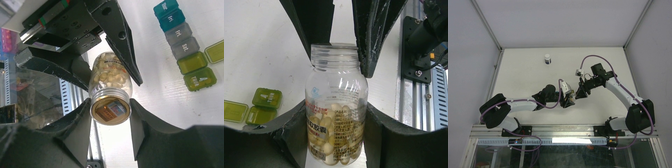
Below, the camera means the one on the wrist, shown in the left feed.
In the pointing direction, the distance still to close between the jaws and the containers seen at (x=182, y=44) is 119 mm.
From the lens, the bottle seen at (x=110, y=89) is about 126 mm away.
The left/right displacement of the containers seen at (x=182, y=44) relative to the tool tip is 120 mm to the right.
